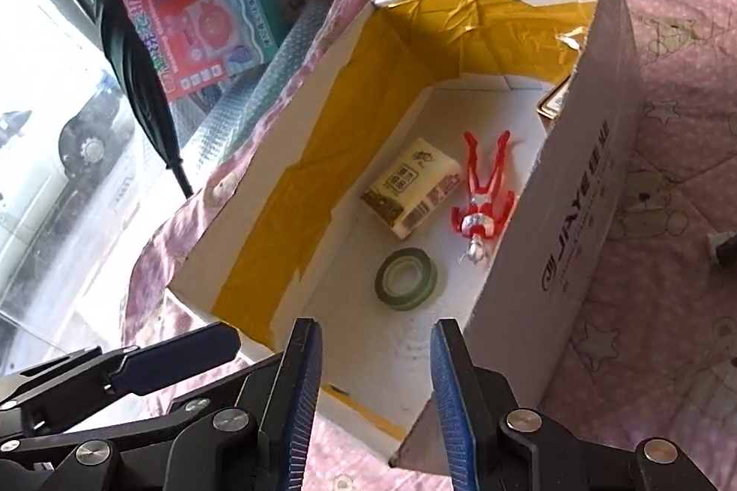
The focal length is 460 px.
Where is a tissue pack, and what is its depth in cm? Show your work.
Pixel: (410, 185)
Edge pixels: (381, 219), (444, 153)
Size in the image = sqrt((444 - 381)^2 + (219 - 153)^2) = 91 px
Real size: about 7.4 cm
Distance from the camera = focal length * real size / size in the image = 460 * 7.4 / 91 = 37.4 cm
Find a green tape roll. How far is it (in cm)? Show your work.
Pixel: (408, 279)
Edge pixels: (379, 300), (431, 259)
Size in the image = sqrt((431 - 379)^2 + (300 - 259)^2) = 66 px
Real size: about 4.9 cm
Distance from the camera = focal length * real size / size in the image = 460 * 4.9 / 66 = 34.2 cm
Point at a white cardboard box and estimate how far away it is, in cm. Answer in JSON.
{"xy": [586, 167], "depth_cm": 22.1}
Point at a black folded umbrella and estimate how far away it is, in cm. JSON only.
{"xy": [129, 47], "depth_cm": 64.7}
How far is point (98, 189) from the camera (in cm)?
368.8
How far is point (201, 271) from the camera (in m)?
0.318
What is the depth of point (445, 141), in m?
0.411
